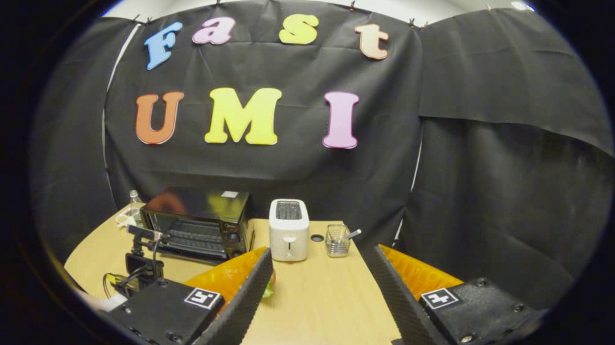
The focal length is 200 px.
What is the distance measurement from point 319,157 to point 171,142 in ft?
2.557

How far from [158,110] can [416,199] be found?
5.058ft

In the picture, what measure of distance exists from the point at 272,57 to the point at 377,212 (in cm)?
109.1

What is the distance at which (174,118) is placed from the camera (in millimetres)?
825

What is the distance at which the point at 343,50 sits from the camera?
0.824 metres

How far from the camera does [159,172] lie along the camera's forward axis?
33.94 inches

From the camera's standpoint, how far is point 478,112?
20.35 inches

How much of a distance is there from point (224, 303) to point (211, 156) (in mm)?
941

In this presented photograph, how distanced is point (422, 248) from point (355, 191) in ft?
1.720

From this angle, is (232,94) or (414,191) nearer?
(232,94)

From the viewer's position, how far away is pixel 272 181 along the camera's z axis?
0.943 metres

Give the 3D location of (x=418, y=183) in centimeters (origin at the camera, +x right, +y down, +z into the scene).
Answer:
(61.3, 7.1, 97.1)

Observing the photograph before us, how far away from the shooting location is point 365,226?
3.505 ft

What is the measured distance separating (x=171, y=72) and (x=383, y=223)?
1.573m

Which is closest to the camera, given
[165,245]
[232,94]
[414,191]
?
[165,245]

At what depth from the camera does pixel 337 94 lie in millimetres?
874

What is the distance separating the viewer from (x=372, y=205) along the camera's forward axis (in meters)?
1.030

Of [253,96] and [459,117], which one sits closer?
[459,117]

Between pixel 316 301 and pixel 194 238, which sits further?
pixel 194 238

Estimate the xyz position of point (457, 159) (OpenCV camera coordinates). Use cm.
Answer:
(65.6, -6.5, 68.0)

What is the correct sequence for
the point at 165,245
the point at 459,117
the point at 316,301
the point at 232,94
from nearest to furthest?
the point at 316,301, the point at 165,245, the point at 459,117, the point at 232,94

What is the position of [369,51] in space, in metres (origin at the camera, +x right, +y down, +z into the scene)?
(0.323, -0.734, 0.828)

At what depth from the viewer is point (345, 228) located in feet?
2.303
